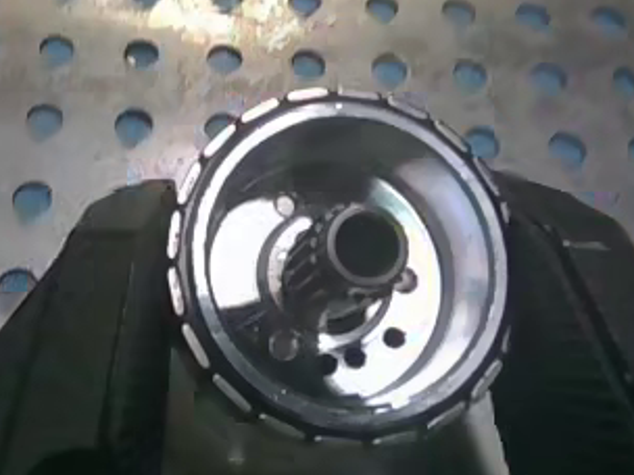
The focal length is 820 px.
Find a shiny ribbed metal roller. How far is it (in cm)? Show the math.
Location: (336, 248)
Edges: (337, 92), (337, 438)
Span in pixels = 438 - 92 = 346 px
True span ~ 3.8 cm
Distance = focal length * true span / span in pixels = 820 * 3.8 / 346 = 9.0 cm
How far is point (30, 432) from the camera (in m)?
0.064
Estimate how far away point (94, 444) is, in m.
0.063
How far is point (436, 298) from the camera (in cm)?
9.2
